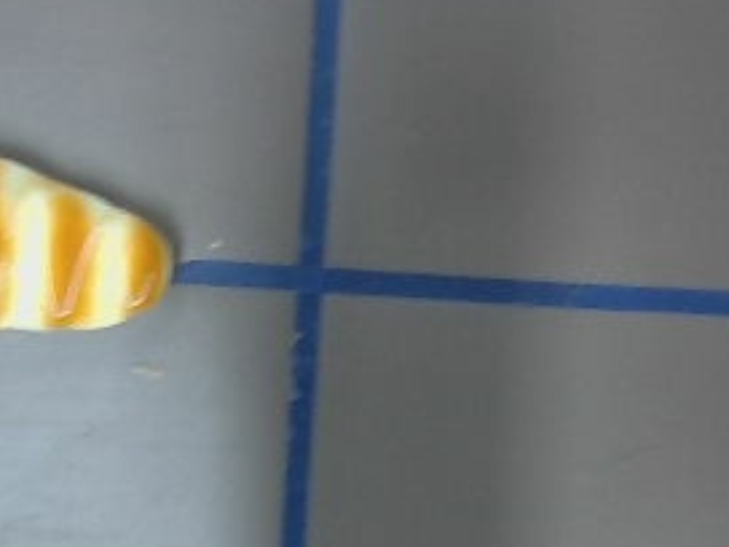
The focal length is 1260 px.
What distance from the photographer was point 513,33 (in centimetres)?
45.1

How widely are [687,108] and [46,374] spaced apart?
0.25 m

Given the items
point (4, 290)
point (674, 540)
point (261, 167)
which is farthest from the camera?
point (674, 540)

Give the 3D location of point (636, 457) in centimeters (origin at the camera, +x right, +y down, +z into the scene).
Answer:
(10.6, 7.1, 48.3)

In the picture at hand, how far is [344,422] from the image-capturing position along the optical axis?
0.47 meters

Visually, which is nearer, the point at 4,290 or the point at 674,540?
the point at 4,290

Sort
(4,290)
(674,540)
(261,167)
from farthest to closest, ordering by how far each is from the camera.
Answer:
1. (674,540)
2. (261,167)
3. (4,290)

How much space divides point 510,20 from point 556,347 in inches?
4.75

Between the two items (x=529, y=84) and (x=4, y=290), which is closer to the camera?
(x=4, y=290)

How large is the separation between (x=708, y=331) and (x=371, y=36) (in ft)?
0.55

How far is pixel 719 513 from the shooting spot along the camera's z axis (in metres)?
0.49

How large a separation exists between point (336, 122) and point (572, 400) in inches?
5.44

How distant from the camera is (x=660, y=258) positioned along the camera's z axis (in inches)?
18.51

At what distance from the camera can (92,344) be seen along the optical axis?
457 mm

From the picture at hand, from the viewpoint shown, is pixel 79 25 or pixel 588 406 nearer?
pixel 79 25

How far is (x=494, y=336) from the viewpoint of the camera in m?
0.47

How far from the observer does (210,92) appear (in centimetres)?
44.5

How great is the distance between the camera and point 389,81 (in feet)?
1.48

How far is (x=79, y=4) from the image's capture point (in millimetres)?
436

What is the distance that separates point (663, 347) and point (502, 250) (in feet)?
0.24

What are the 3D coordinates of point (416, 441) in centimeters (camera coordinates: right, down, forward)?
(2.0, 6.4, 47.5)

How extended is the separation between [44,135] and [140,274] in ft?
0.20

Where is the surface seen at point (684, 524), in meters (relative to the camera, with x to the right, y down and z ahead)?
(0.127, 0.099, 0.490)
